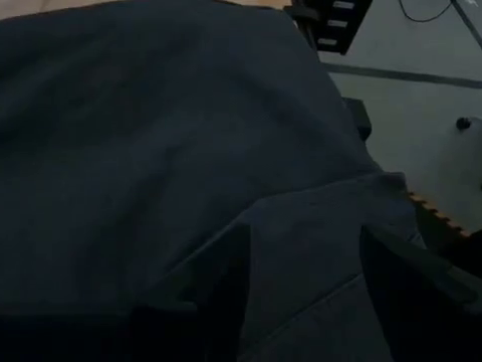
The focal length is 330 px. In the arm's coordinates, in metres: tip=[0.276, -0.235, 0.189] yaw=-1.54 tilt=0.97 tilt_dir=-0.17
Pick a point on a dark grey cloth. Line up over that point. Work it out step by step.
Dark grey cloth: at (301, 255)
Where the gripper would land: (274, 282)
Offset right in the picture: about 0.012 m
Offset up in the picture: about 0.014 m
Picture right, in the arm's axes = (cos(yaw), sin(yaw)) = (cos(-1.54), sin(-1.54)) = (0.031, -1.000)
Picture up, in the arm's axes = (-sin(yaw), cos(yaw)) = (1.000, 0.031)
Move = offset right * picture right + offset up * picture up = 0.012 * (0.031, -1.000) + 0.014 * (1.000, 0.031) = (0.014, -0.012) m
Goal = tip + move = (0.276, -0.235) + (0.014, -0.012) = (0.290, -0.247) m
Length of the move = sqrt(0.014^2 + (-0.012)^2) = 0.018 m
Lined up before moving (within 0.02 m)? 0.018 < 0.02, so yes
